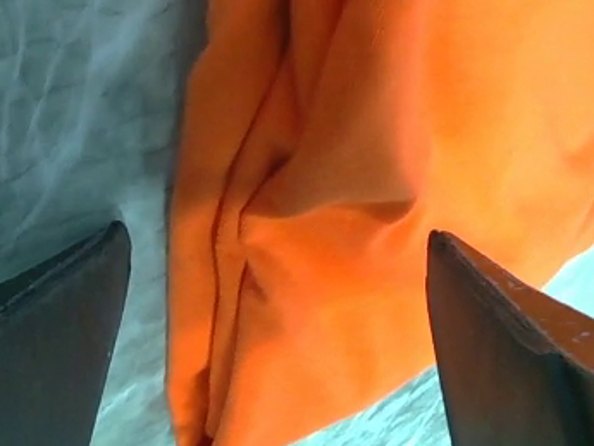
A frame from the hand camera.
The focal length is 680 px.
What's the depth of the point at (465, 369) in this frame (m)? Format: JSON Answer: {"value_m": 0.115}
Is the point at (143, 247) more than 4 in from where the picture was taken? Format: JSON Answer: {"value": true}
